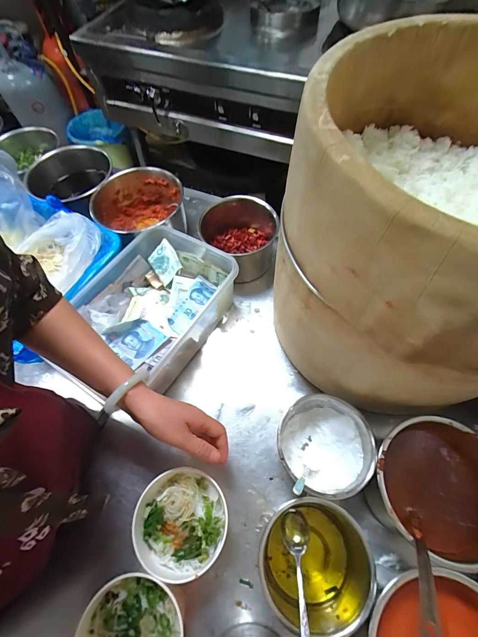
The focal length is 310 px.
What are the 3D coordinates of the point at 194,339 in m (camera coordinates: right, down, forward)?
(-0.078, 0.037, 0.536)

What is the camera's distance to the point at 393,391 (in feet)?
1.292

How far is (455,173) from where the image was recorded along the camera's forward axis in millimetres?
440

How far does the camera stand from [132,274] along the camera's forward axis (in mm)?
602

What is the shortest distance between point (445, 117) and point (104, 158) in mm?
702

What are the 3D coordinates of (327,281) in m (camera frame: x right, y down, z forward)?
(0.090, -0.038, 0.313)

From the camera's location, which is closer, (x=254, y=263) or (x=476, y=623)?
(x=476, y=623)

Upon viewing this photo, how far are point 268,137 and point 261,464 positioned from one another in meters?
1.220

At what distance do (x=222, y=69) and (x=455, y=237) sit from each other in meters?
1.252

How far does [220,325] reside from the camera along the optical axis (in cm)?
60.9

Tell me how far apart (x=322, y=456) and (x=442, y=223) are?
1.270 ft

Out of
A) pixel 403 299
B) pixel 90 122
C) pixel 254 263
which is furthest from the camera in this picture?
pixel 90 122

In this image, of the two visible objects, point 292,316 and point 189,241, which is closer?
point 292,316

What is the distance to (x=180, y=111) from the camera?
1.322 meters

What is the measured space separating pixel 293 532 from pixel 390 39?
0.586 metres

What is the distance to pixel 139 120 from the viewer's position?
143.6cm

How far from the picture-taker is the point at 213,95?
1.194 m

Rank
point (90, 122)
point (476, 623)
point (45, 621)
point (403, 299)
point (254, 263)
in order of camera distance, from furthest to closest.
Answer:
1. point (90, 122)
2. point (254, 263)
3. point (45, 621)
4. point (476, 623)
5. point (403, 299)

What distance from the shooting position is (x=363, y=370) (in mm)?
380

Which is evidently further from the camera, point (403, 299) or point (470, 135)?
point (470, 135)

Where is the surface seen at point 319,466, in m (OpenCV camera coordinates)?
(0.123, 0.227, 0.469)

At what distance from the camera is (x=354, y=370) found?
393 mm

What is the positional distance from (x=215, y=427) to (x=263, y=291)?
324mm
